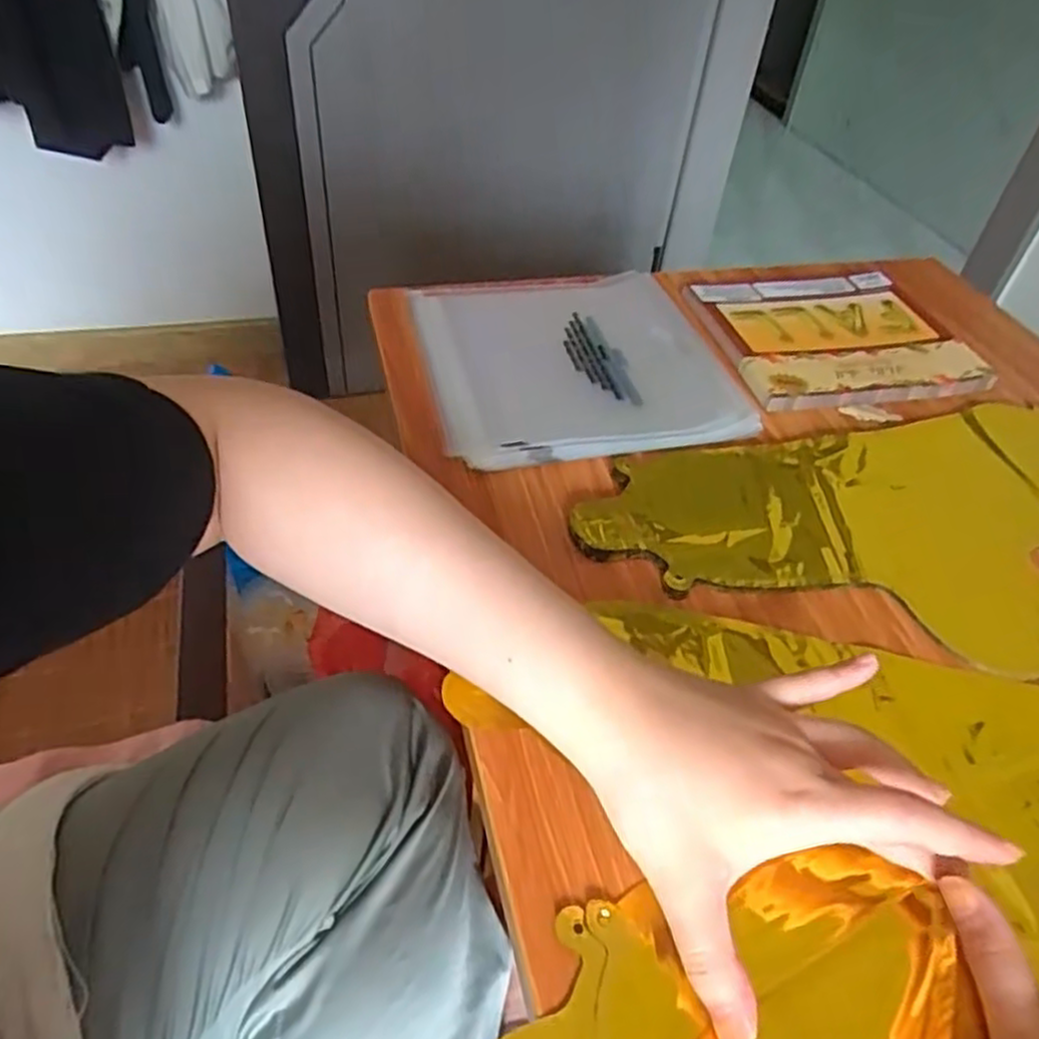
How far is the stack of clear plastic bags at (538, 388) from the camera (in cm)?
55.3
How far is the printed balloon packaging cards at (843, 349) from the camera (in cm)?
60.1
